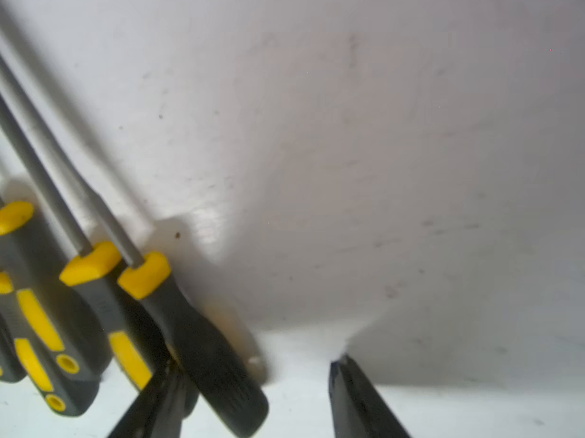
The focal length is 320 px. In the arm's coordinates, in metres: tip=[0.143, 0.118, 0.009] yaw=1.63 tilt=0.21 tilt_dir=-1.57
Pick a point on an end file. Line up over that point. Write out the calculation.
End file: pixel (189, 329)
Going straight down, the gripper lands at: (258, 352)
Error right in the image ≈ -0.019 m
Error up in the image ≈ 0.013 m
Image right, in the arm's axes = (cos(yaw), sin(yaw)) = (cos(1.63), sin(1.63)) = (-0.059, 0.998)
Image up, in the arm's axes = (-sin(yaw), cos(yaw)) = (-0.998, -0.059)
Move = error right × image right + error up × image up = -0.019 × (-0.059, 0.998) + 0.013 × (-0.998, -0.059) = (-0.012, -0.020) m
Goal = tip + move = (0.143, 0.118) + (-0.012, -0.020) = (0.131, 0.098) m
Length of the move = √((-0.012)² + (-0.020)²) = 0.023 m
Lined up to begin with (within 0.02 m)? 0.023 ≥ 0.02, so no
